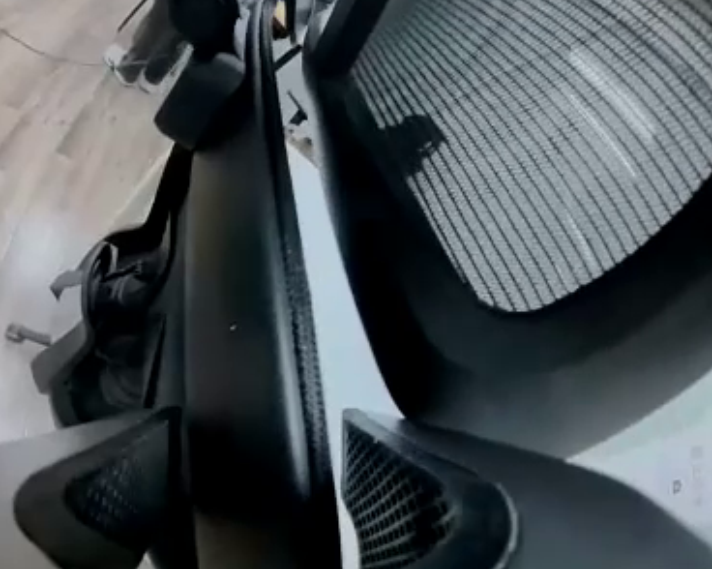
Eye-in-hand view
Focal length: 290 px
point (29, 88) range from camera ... 50.3 cm.
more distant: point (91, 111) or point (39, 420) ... Point (91, 111).
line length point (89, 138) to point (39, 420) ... 102.8 cm.
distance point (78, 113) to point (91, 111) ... 6.4 cm.
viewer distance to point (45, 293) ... 53.3 cm.
